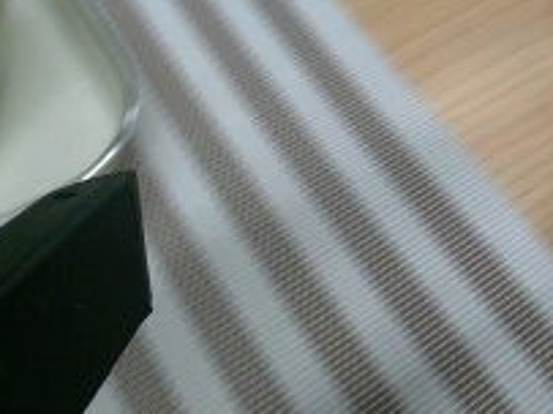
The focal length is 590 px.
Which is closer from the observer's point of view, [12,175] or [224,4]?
[12,175]

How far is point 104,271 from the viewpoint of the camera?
0.266ft

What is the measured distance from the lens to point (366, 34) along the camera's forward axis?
7.96 inches

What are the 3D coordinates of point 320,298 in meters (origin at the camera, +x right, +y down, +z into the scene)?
(0.012, 0.025, 0.162)

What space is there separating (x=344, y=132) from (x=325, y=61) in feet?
0.10

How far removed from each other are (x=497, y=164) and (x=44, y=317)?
0.14 metres

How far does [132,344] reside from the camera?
0.16 metres

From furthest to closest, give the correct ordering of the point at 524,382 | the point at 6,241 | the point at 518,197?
the point at 518,197
the point at 524,382
the point at 6,241

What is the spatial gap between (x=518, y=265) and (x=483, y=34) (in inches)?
3.44

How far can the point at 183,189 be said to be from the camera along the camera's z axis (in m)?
0.18

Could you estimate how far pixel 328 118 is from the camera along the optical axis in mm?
187

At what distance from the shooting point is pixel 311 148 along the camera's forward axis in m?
0.18

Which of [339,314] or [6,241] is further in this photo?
[339,314]

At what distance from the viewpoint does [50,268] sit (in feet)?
0.23

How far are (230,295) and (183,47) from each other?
89mm

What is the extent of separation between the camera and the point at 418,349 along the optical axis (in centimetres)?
15.4

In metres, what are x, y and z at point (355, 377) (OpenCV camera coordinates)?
(0.021, 0.043, 0.152)

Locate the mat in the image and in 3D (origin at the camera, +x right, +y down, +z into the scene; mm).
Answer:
[366, 260], at (26, 15, 166)
